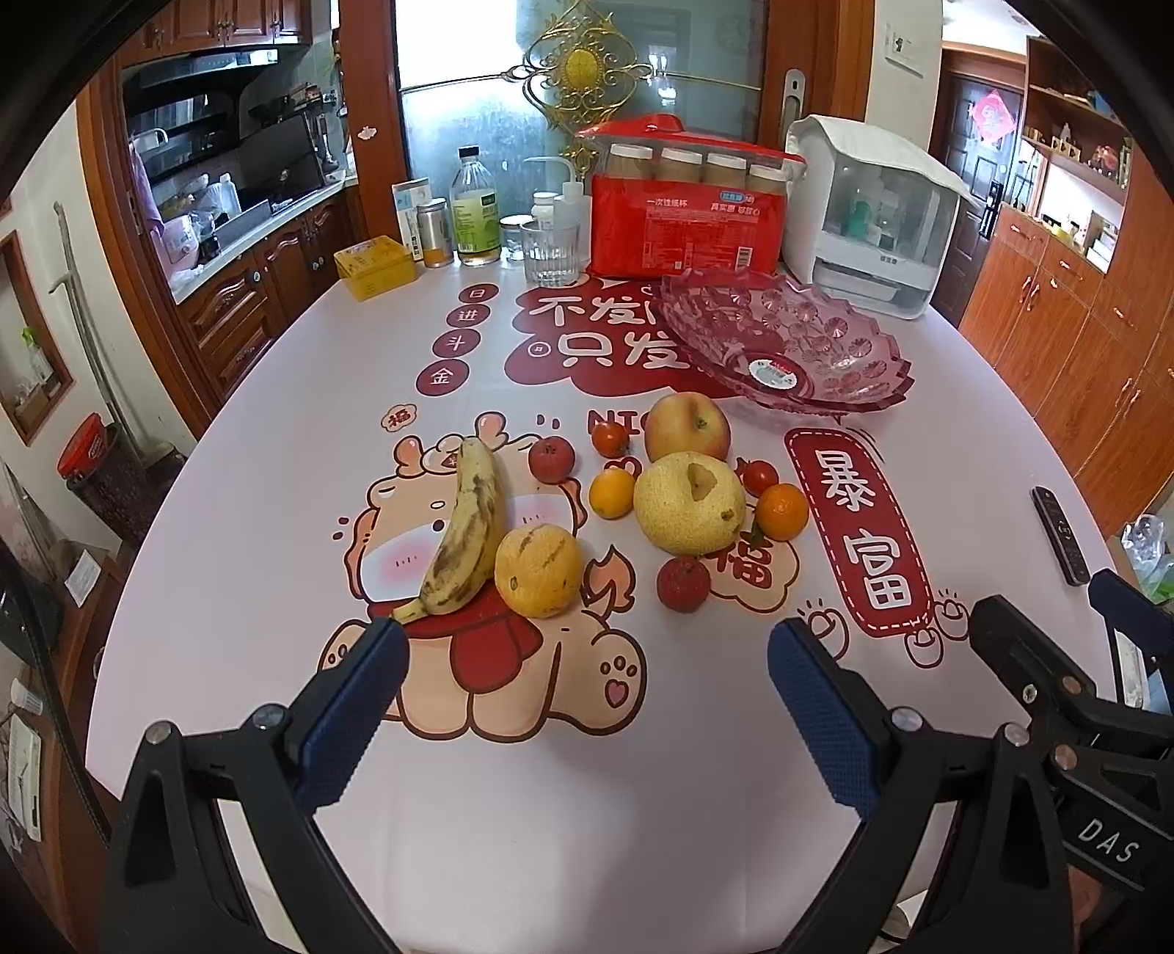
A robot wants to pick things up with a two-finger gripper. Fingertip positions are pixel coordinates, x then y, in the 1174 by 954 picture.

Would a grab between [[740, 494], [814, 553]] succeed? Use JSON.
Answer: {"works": true}

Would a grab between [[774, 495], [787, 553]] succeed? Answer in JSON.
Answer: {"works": true}

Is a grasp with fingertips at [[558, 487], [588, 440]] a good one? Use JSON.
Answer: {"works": false, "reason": "blocked"}

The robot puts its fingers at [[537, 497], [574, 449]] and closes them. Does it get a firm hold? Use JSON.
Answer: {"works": true}

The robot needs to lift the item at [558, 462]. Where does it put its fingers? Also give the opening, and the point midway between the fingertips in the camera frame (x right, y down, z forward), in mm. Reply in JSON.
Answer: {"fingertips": [[518, 473], [588, 467]], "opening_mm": 54, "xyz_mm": [-24, -21, 343]}

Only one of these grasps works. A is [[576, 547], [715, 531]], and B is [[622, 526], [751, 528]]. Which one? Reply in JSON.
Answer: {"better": "B", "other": "finger_hits_object"}

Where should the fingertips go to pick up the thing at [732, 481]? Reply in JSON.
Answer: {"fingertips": [[619, 520], [752, 523]]}

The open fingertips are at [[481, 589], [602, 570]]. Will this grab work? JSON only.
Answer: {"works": true}

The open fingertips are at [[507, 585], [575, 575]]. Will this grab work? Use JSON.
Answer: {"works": false, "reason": "too_narrow"}

